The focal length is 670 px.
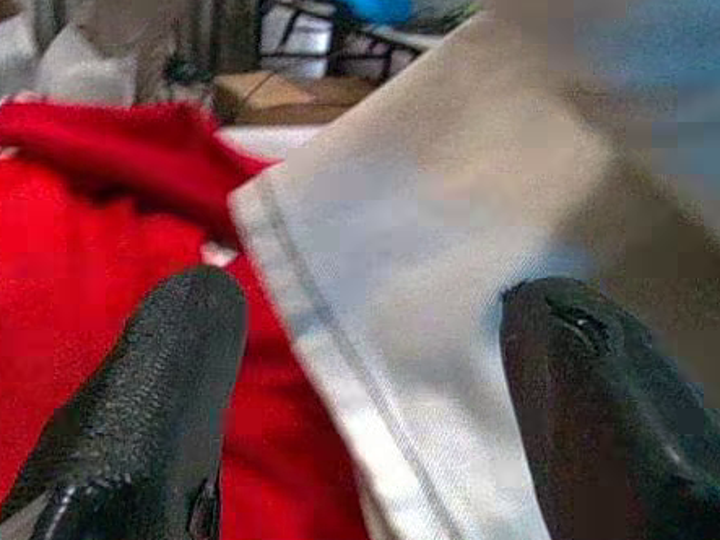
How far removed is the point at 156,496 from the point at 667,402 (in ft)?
0.166

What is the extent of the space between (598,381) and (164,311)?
0.164 feet

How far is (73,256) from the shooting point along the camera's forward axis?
13.13 inches

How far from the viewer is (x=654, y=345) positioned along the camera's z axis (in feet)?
0.253

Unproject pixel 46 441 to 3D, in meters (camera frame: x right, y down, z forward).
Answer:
(-0.030, 0.016, 0.061)

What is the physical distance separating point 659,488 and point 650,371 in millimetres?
14

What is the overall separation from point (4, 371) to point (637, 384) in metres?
0.236

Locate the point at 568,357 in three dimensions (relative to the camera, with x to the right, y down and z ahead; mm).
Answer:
(24, 10, 80)

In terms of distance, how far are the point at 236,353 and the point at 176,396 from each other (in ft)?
0.087

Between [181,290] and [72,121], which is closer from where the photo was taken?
[181,290]

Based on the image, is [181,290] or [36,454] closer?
[36,454]

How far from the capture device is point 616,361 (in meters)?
0.074

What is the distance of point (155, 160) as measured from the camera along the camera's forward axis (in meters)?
0.404

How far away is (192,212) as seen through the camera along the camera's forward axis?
39.8 centimetres

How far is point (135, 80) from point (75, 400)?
1214 mm

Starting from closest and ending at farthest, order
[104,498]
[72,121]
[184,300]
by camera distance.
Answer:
[104,498], [184,300], [72,121]

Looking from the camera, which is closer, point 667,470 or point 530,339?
point 667,470

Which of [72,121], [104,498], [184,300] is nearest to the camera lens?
[104,498]

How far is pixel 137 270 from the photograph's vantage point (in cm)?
33.0

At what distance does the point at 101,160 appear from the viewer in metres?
0.398

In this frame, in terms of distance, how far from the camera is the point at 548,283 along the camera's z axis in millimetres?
89

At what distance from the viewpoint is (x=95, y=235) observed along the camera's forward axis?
0.361 metres

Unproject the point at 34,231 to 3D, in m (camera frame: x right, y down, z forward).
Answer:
(-0.177, -0.021, 0.347)
